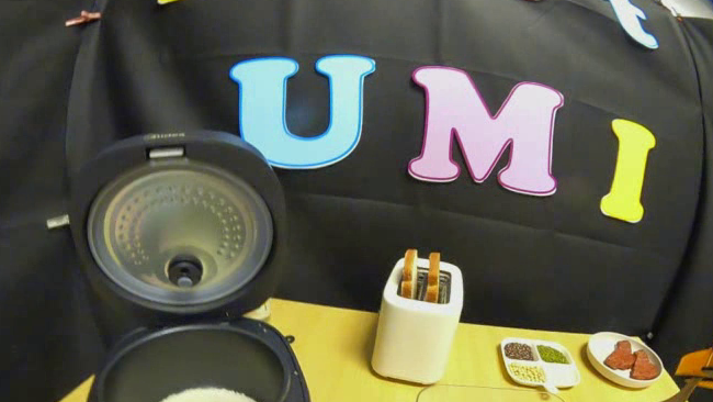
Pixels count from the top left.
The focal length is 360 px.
- Which has the larger depth value, the white toaster at [419, 323] or the spot at pixel [437, 215]?
- The spot at pixel [437, 215] is more distant.
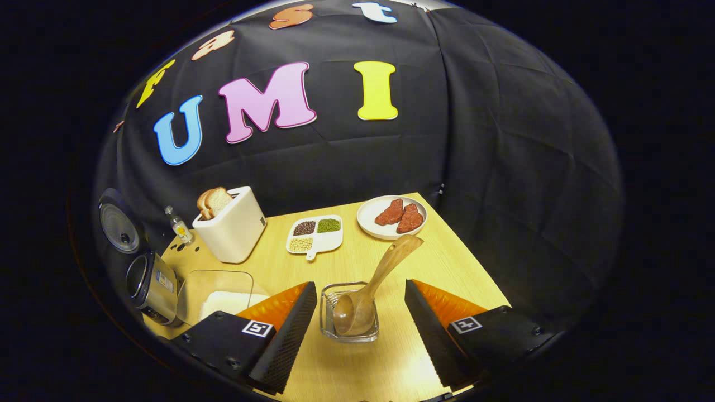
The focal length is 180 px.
- Which has the larger depth value, the spot at pixel [351, 177] or the wooden table at [357, 262]?
- The spot at pixel [351, 177] is more distant.
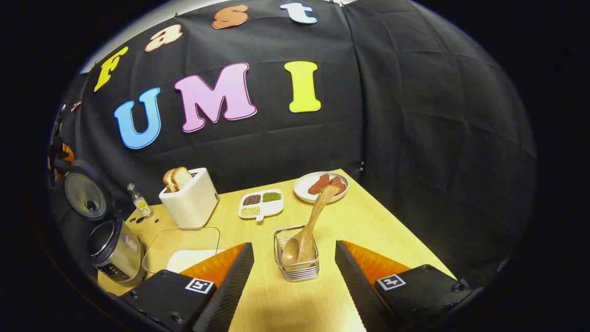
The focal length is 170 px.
- Which has the larger depth value, the white toaster at [189, 202] or the spot at pixel [353, 159]?
- The spot at pixel [353, 159] is more distant.
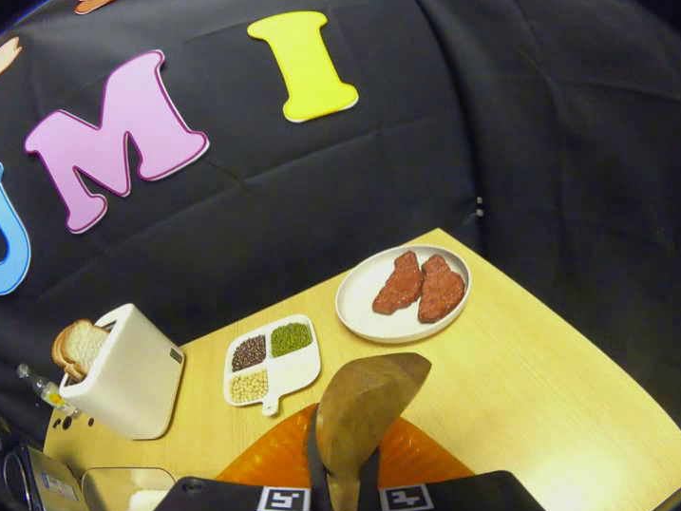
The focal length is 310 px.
- Which has the larger depth value, the spot at pixel [352, 85] or the wooden spoon at [365, 416]?
- The spot at pixel [352, 85] is more distant.
